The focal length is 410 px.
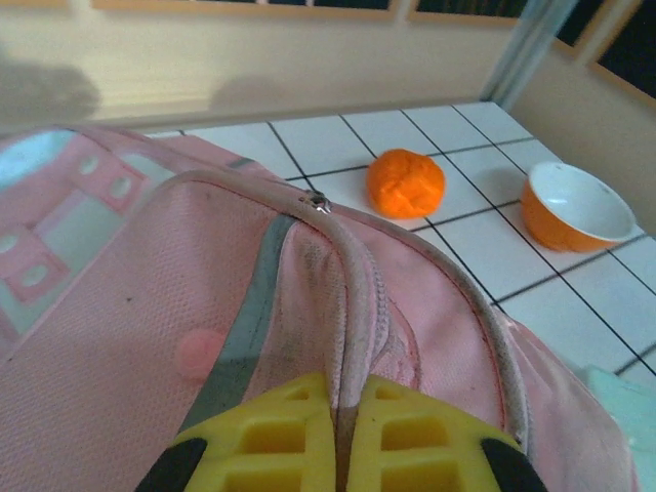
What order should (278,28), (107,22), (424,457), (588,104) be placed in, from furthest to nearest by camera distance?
1. (588,104)
2. (278,28)
3. (107,22)
4. (424,457)

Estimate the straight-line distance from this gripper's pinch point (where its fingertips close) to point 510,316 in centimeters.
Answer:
32.2

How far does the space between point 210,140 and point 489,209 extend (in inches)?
12.50

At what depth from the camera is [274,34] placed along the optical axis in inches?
17.26

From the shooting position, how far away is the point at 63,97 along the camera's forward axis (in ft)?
1.250

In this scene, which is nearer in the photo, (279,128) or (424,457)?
(424,457)

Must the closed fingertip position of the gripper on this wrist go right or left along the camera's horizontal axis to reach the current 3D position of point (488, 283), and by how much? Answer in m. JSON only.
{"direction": "right", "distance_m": 0.154}

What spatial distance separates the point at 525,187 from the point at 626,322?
0.166m

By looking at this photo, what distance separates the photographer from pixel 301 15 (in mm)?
439

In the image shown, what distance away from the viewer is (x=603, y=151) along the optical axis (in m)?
0.579

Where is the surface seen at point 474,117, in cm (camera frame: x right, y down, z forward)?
(22.1, -19.6, 60.3)

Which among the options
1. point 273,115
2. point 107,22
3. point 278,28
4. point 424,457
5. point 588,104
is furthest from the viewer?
point 588,104

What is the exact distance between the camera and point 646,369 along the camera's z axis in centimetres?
36.3

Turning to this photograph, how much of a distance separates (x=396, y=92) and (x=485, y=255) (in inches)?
12.01

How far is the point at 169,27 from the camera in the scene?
38.3 centimetres

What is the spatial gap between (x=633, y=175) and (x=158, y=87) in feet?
2.027

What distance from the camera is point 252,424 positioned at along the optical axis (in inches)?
2.71

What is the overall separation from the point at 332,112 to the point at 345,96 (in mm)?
27

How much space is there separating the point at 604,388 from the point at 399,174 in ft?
0.792

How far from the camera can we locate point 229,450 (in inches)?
2.41

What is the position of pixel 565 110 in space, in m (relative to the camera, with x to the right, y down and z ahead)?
(0.365, -0.211, 0.612)

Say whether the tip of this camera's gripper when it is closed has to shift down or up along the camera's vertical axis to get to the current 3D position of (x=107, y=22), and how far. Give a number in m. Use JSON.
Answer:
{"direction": "up", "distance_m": 0.234}

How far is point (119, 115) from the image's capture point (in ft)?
1.368

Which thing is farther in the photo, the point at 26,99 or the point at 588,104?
the point at 588,104

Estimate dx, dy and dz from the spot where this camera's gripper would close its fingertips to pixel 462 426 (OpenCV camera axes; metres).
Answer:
(0.021, -0.005, -0.028)

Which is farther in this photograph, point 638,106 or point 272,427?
point 638,106

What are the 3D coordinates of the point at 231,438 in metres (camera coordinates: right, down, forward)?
(-0.015, 0.030, 0.064)
